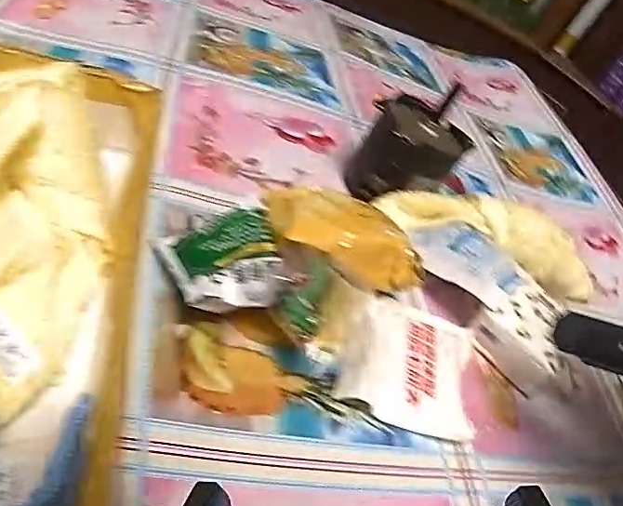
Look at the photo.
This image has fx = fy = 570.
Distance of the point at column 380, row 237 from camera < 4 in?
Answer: no
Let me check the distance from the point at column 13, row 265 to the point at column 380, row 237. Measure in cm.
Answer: 16.1
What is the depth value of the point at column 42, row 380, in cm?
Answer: 17.3
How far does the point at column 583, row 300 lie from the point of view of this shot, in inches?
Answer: 15.9
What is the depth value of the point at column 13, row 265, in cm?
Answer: 18.1
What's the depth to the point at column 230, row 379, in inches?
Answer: 8.6
